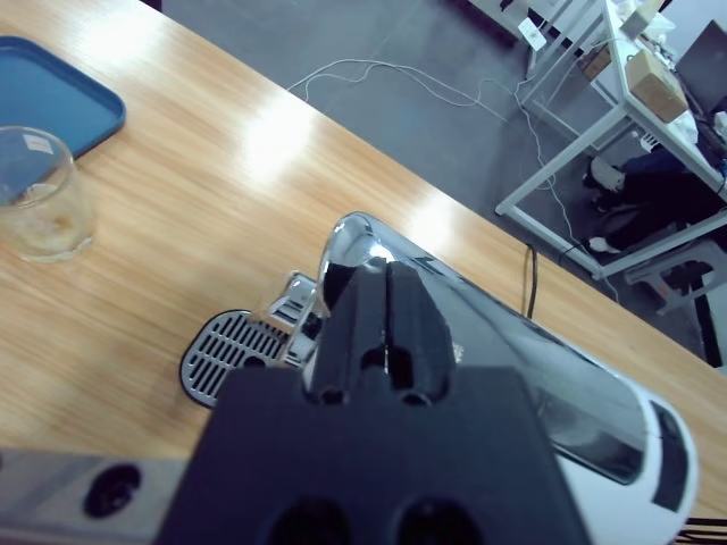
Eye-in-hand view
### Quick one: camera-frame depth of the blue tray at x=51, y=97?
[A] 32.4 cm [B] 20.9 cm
A

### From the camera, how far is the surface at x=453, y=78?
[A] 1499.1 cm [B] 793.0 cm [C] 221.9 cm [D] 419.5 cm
C

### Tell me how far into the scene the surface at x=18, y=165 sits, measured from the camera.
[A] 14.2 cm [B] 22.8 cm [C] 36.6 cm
B

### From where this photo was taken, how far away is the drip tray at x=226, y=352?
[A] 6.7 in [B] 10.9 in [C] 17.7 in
B

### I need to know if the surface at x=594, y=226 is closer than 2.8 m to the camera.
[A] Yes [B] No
A

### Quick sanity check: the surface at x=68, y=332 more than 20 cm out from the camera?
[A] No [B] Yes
B

